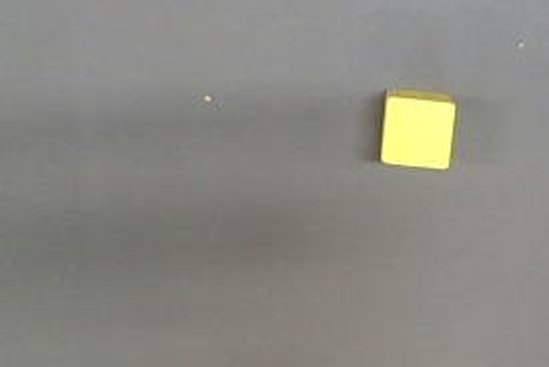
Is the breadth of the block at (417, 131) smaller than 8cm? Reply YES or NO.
YES
